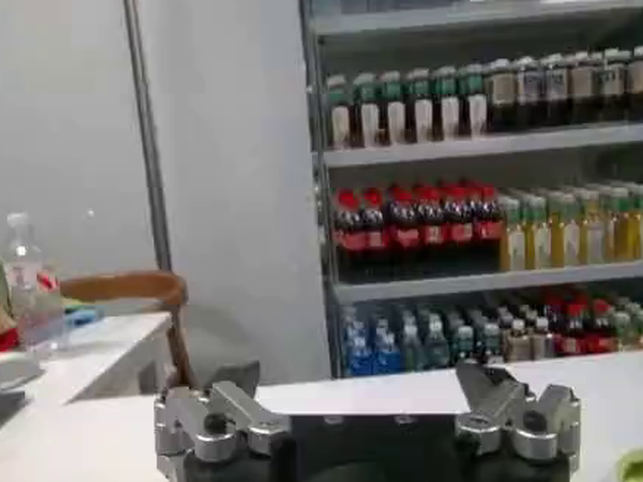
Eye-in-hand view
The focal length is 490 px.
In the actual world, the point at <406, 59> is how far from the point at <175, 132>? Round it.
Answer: About 0.9 meters.
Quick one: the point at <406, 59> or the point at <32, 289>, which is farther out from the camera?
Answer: The point at <406, 59>.
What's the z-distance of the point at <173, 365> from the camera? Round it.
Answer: About 1.5 meters.
